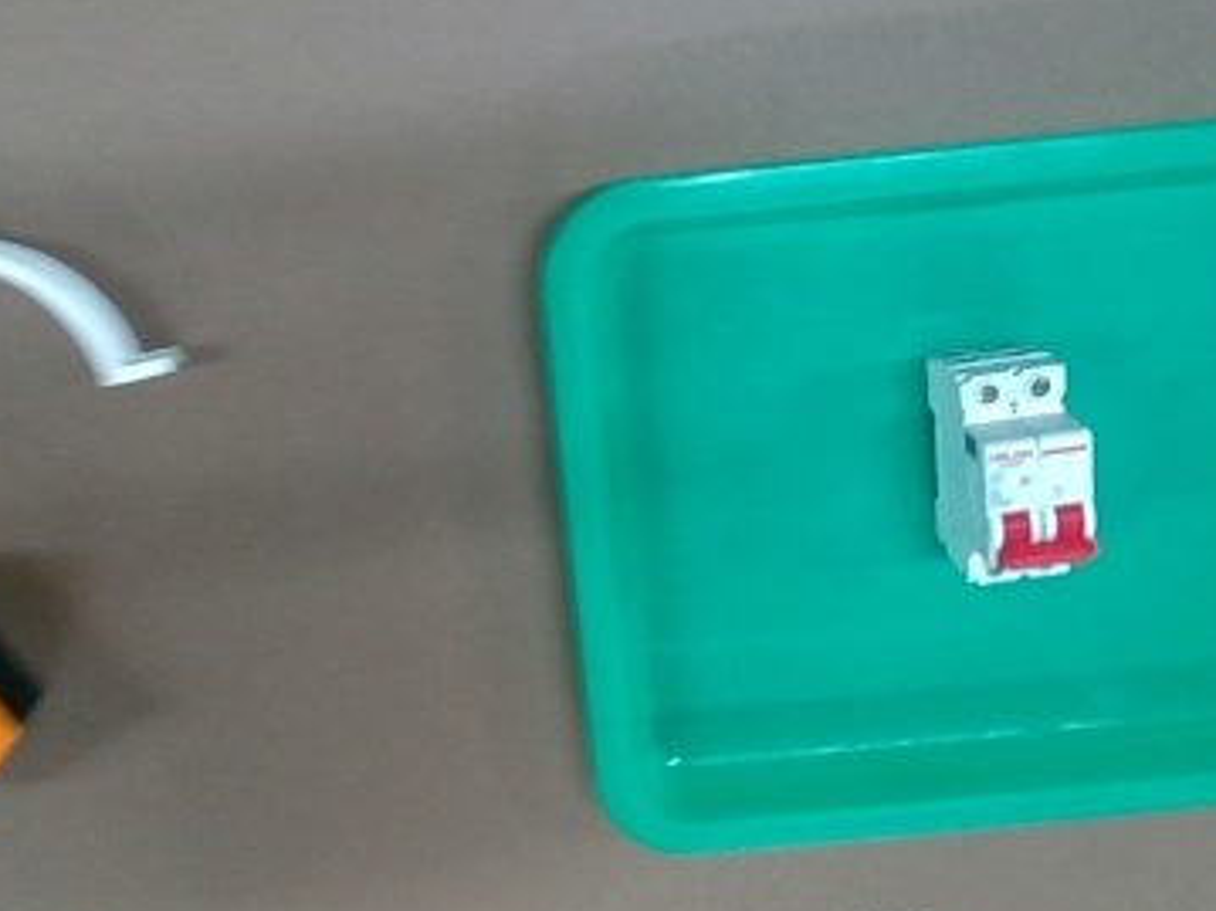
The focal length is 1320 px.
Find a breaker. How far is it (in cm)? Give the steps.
Position in the image: (1011, 465)
Opposite edges: (1006, 350), (1020, 577)
Size in pixels = sqrt((1020 - 1006)**2 + (577 - 350)**2) = 227 px
Real size ~ 7.8 cm
Depth = focal length * real size / size in pixels = 1320 * 7.8 / 227 = 45.4 cm
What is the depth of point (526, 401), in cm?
48.4
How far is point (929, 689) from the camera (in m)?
0.527
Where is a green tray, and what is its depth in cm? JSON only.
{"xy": [624, 672], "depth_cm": 49.6}
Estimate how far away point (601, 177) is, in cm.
45.8
